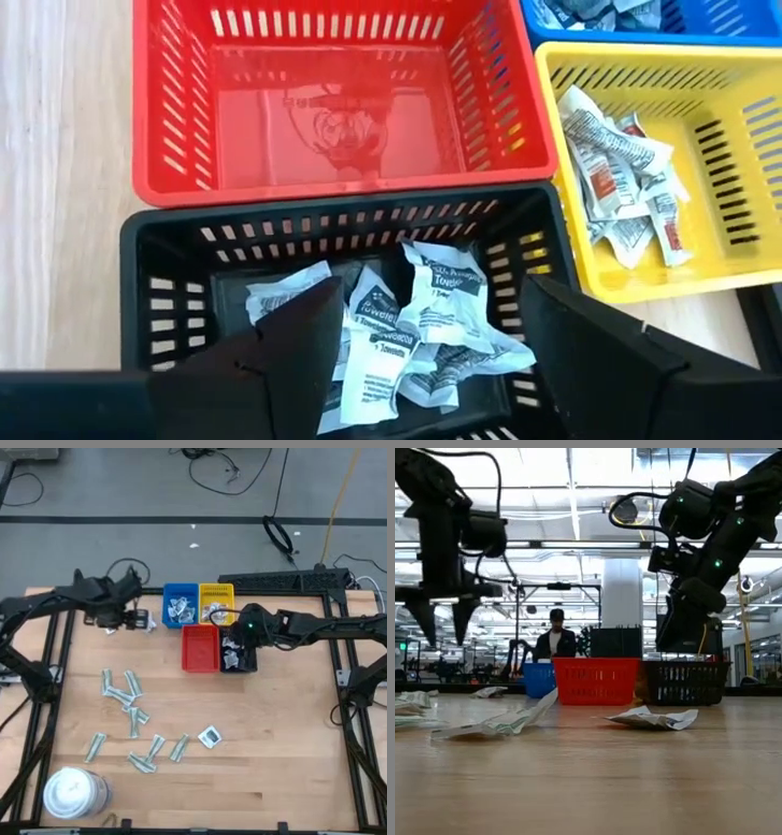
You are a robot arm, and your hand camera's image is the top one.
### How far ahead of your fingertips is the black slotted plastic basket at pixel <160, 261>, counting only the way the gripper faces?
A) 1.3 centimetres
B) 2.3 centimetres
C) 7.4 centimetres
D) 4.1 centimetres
B

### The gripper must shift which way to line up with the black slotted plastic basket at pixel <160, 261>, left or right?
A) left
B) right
A

